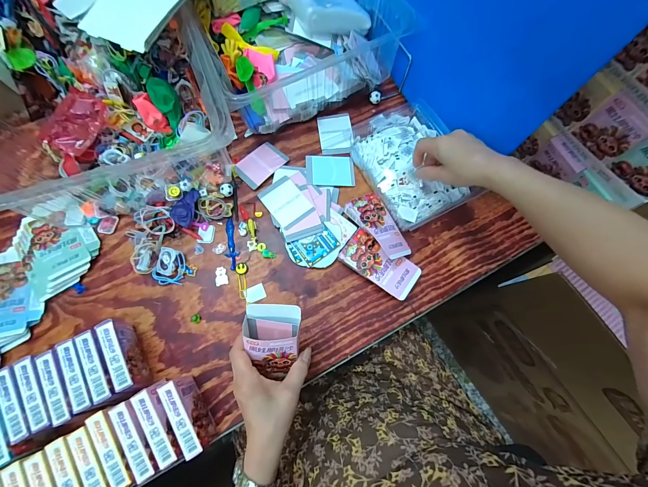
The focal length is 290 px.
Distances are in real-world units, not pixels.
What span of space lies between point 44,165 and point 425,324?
3.758 ft

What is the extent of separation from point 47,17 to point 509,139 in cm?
73.3

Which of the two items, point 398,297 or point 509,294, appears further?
point 509,294

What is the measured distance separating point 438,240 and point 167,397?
465 mm

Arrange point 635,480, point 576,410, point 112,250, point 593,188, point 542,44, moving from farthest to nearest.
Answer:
1. point 576,410
2. point 112,250
3. point 593,188
4. point 542,44
5. point 635,480

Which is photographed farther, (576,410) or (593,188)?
(576,410)

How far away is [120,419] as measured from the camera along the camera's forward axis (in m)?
0.365

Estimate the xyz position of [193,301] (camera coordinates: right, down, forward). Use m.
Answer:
(-0.210, 0.093, 0.475)

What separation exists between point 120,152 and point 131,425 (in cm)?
43.9

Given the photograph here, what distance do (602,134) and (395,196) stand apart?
0.292m

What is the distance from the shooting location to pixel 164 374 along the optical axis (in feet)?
1.467

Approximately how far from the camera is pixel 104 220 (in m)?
0.513

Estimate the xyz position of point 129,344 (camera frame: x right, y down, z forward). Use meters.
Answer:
(-0.272, 0.141, 0.412)

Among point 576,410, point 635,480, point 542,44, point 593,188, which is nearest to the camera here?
point 635,480

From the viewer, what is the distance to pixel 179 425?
363 millimetres

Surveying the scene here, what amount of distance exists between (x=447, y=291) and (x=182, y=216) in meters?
0.458

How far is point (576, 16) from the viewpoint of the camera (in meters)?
0.314

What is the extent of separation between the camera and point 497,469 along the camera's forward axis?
210 mm

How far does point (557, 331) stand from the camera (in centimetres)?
52.4

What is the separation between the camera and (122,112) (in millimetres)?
531

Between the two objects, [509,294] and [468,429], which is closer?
[468,429]

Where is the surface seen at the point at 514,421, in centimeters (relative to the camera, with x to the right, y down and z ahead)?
(56.7, 52.9, 87.8)

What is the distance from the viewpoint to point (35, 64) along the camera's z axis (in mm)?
482
